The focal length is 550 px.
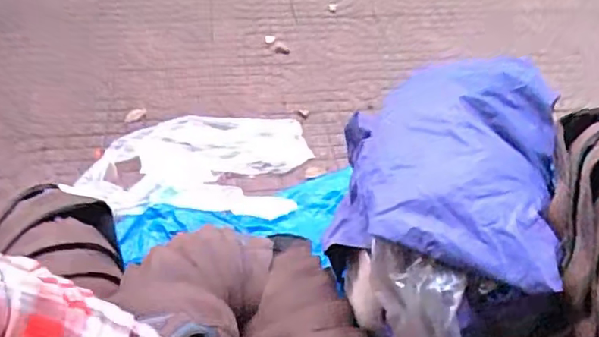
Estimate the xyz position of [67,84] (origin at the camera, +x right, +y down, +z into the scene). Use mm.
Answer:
(-569, -206, 1346)

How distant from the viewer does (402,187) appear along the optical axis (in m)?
0.660

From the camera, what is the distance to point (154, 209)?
104.6 centimetres

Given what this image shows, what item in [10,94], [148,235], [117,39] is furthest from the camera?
[117,39]

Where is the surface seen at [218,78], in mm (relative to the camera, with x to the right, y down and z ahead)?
(-209, -233, 1420)

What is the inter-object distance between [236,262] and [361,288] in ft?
0.579

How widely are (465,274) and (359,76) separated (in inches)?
38.07

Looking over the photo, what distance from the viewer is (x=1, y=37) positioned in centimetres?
140.6

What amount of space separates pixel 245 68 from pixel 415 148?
845mm

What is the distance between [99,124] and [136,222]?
0.328 metres

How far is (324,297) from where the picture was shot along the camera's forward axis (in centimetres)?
75.9

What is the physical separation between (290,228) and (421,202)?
0.450 meters

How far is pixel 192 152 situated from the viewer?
1165 mm

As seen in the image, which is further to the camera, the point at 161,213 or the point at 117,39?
the point at 117,39

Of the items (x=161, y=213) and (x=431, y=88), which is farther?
(x=161, y=213)

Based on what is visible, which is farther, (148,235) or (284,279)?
(148,235)

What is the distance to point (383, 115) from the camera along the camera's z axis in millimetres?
850

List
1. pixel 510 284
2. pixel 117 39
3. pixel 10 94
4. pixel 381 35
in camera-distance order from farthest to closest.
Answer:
1. pixel 381 35
2. pixel 117 39
3. pixel 10 94
4. pixel 510 284

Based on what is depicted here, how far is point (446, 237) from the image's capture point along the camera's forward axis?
2.027ft

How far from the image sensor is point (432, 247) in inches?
24.40

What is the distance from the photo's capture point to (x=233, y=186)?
113.4 cm

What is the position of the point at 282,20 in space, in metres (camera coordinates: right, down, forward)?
(-0.053, -0.456, 1.693)

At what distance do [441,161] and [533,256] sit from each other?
5.84 inches
